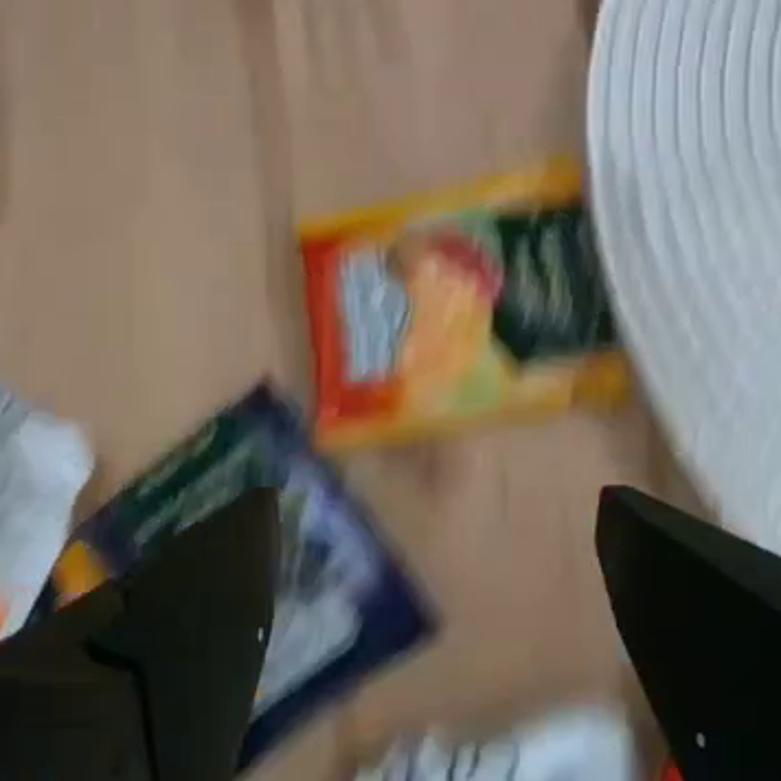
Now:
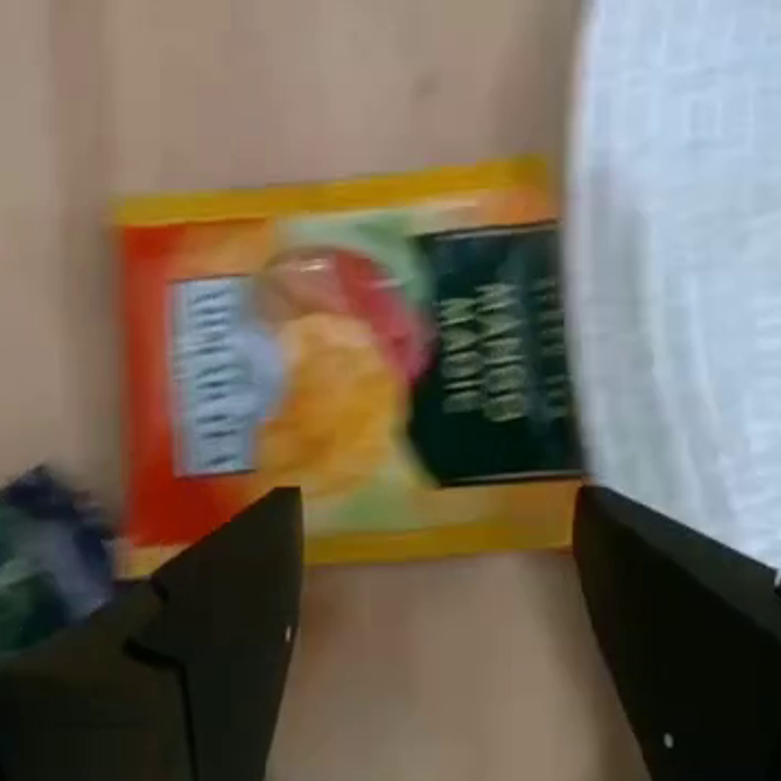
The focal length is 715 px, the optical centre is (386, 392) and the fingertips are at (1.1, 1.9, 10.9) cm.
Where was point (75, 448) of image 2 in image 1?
[282, 370]
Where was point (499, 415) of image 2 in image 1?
[555, 321]
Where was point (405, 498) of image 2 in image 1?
[498, 384]
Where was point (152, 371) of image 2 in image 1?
[326, 320]
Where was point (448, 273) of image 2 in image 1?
[513, 237]
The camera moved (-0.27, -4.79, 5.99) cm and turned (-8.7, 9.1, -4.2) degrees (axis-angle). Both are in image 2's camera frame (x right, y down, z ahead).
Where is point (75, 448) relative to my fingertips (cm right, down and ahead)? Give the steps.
Match in image 1: (282, 370)
Lens distortion: small
Corrected for the turn = (282, 370) rotated by (8.7, -9.1, 4.2) degrees = (165, 245)
Shift in y = 245 - 448 = -203 px
Pixels from centre = 245 - 392 = -147 px
Depth = (focal length * move down - pixels from centre * move ahead) / shift = (715 * (-4.79) - (-147) * 5.99) / (-203) = (-3424.85 - (-880.53)) / (-203) = -2544.32 / (-203) = 12.5 cm
Right of the camera = (x - centre x) * depth / focal length = (75 - 386) * 12.5 / 715 = -5.4 cm
Down from the camera = (y - centre y) * depth / focal length = (448 - 392) * 12.5 / 715 = 1.0 cm
From the fingertips = (right, down, depth) - fingertips = (-5.4, 1.0, 12.5) - (1.1, 1.9, 10.9) = (-6.5, -0.9, 1.6) cm
Between the fingers? no
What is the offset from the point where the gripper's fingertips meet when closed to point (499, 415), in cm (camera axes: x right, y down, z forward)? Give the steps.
Match in image 1: (555, 321)
Lens distortion: small
Corrected for the turn = (555, 321) rotated by (8.7, -9.1, 4.2) degrees = (450, 221)
Shift in y = 221 - 415 = -194 px
Pixels from centre = 221 - 392 = -171 px
Depth = (focal length * move down - pixels from centre * move ahead) / shift = (715 * (-4.79) - (-171) * 5.99) / (-194) = (-3424.85 - (-1024.29)) / (-194) = -2400.56 / (-194) = 12.4 cm
Right of the camera = (x - centre x) * depth / focal length = (499 - 386) * 12.4 / 715 = 2.0 cm
Down from the camera = (y - centre y) * depth / focal length = (415 - 392) * 12.4 / 715 = 0.4 cm
From the fingertips = (right, down, depth) - fingertips = (2.0, 0.4, 12.4) - (1.1, 1.9, 10.9) = (0.9, -1.5, 1.5) cm
Between the fingers? no
